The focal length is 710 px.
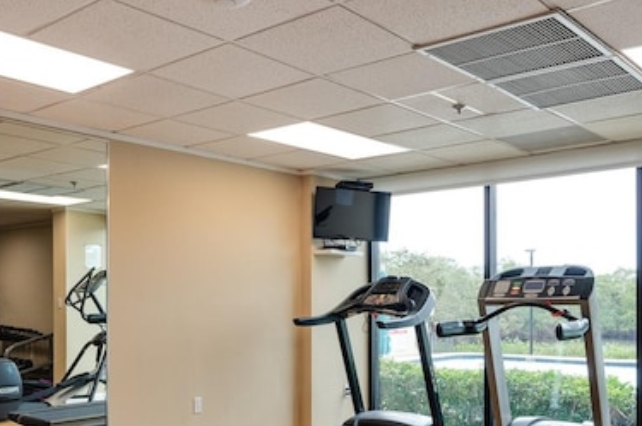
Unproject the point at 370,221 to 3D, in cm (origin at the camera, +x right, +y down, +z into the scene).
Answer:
(47, 9, 667)

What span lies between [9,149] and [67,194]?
0.50m

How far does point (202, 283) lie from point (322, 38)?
298 centimetres

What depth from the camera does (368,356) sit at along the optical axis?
23.0ft

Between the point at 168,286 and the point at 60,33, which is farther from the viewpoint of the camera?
the point at 168,286

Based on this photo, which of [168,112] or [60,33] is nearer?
[60,33]

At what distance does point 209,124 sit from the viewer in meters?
4.92

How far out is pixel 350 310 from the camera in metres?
5.59

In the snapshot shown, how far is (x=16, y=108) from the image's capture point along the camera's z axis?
4.57 metres

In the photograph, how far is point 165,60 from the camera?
3641mm

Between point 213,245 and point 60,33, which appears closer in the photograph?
point 60,33

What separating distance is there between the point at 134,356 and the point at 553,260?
11.5 feet

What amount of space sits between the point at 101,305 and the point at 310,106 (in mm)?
2152

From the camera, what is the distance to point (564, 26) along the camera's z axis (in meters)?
3.17

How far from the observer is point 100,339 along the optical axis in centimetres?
516

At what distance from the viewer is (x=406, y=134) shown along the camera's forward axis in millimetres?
5221

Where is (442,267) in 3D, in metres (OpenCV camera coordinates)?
(1.16, 0.53, 6.69)

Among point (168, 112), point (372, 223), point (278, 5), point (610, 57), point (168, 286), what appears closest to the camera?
point (278, 5)

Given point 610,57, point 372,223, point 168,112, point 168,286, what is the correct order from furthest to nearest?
point 372,223
point 168,286
point 168,112
point 610,57

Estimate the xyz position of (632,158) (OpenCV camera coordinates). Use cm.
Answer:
(238, -42, 539)

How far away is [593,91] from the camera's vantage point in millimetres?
4149

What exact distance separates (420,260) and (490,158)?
4.35 feet

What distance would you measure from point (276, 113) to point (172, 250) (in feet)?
5.19
